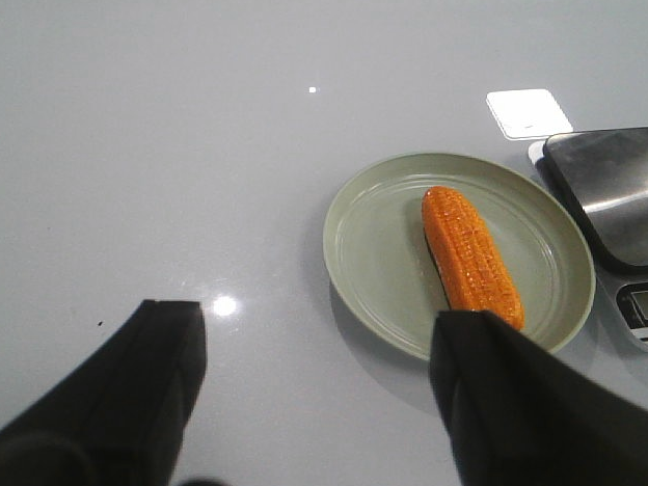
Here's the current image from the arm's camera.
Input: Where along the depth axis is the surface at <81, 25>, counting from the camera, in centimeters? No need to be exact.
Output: 59cm.
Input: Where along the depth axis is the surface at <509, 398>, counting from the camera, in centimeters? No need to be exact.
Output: 9cm.
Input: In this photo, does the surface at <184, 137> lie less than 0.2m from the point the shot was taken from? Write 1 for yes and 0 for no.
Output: 0
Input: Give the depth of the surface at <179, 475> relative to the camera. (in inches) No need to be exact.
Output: 12in.
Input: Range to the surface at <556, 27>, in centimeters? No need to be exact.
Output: 62cm.
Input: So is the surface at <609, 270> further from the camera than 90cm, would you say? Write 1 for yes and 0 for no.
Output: 0
